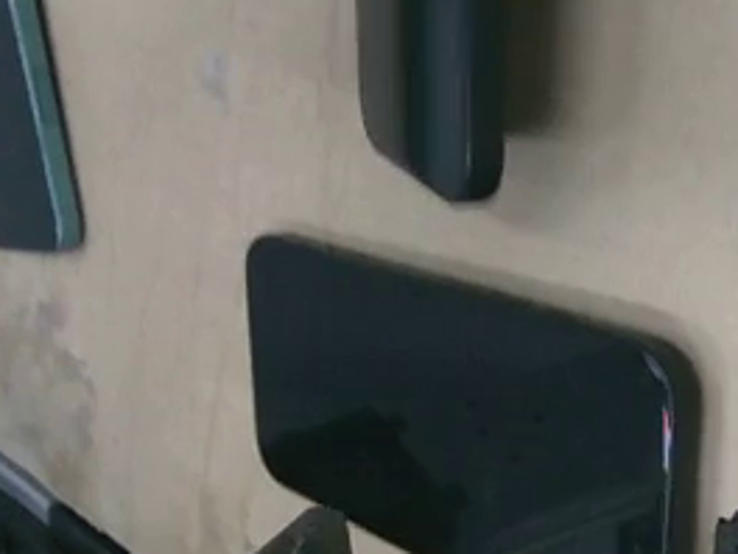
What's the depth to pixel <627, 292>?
Looks like 23.8 cm.
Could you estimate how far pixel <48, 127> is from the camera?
Maybe 41.0 cm.
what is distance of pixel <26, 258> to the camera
Around 46.0 cm.
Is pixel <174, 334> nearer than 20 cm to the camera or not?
nope
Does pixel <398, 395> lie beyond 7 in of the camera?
yep
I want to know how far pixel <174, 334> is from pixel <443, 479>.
That's roughly 13.1 cm.
